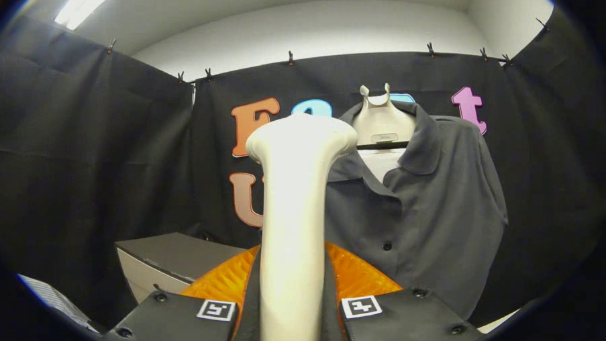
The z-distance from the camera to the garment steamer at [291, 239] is 11 cm.
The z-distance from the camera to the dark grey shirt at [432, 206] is 31 cm.
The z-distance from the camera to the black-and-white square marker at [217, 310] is 6 cm.
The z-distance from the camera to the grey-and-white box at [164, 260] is 48 cm.
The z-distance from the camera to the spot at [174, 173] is 102 cm.
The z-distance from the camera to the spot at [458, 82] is 85 cm.
